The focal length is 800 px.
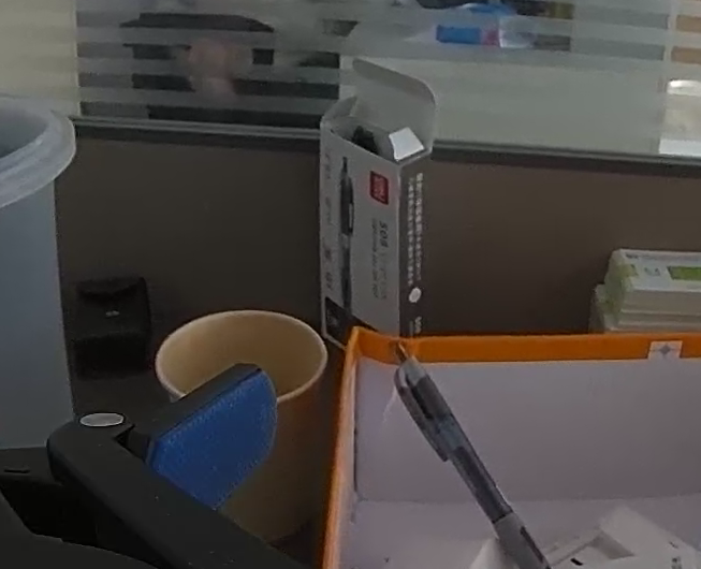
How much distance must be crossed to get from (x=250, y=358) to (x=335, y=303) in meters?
0.129

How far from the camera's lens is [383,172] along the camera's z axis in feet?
1.399

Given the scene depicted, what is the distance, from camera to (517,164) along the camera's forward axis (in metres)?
0.482

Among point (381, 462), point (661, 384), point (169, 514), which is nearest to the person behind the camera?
point (169, 514)

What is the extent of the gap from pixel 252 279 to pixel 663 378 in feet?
0.941

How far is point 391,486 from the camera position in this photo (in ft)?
1.289

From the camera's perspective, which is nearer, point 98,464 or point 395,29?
point 98,464

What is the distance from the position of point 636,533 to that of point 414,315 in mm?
192

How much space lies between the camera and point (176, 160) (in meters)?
0.511

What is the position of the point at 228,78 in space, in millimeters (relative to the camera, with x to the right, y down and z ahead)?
(-80, -126, 493)

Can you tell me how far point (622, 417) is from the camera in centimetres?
36.2

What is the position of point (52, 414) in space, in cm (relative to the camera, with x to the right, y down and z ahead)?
(-16.7, 7.4, 41.9)

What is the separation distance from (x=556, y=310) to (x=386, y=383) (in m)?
0.204

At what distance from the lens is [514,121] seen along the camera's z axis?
478 millimetres

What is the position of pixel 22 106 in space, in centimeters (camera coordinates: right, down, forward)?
(-18.5, -8.9, 40.9)

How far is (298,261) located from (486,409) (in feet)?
0.673

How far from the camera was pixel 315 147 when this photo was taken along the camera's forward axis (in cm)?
49.3

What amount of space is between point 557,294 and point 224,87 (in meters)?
0.254

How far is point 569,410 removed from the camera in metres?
0.362

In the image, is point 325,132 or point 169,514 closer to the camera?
point 169,514

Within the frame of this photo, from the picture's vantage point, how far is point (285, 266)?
0.532 metres

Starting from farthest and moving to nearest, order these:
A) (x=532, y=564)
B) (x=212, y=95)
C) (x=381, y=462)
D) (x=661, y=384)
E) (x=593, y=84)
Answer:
1. (x=212, y=95)
2. (x=593, y=84)
3. (x=381, y=462)
4. (x=661, y=384)
5. (x=532, y=564)

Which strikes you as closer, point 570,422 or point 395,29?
point 570,422
